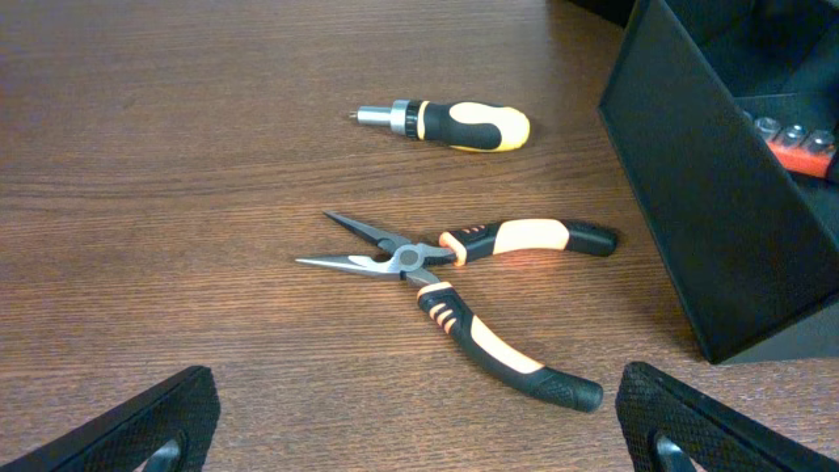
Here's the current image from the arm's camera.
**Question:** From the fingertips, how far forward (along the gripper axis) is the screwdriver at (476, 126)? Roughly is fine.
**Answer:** 18 centimeters

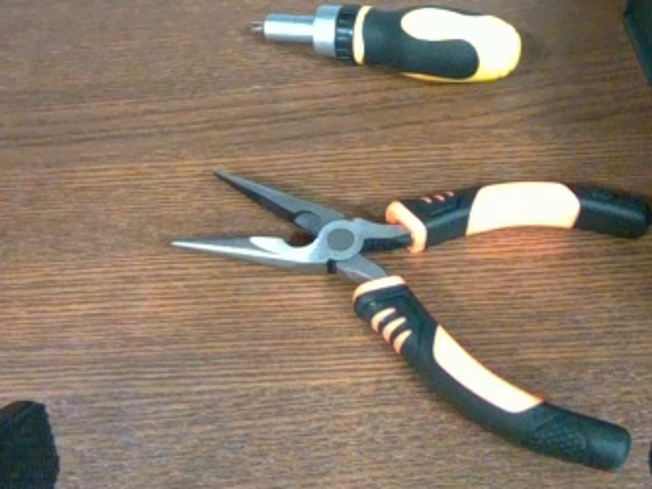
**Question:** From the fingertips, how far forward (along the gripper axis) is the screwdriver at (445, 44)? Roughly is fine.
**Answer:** 18 centimeters

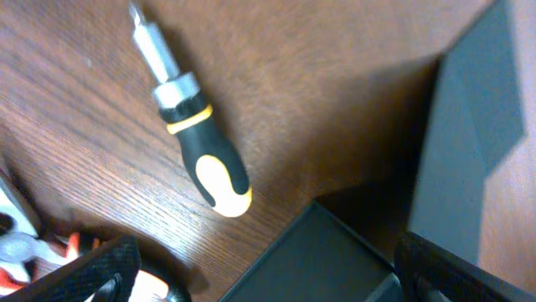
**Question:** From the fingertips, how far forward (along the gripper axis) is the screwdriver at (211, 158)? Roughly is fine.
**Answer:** 5 centimeters

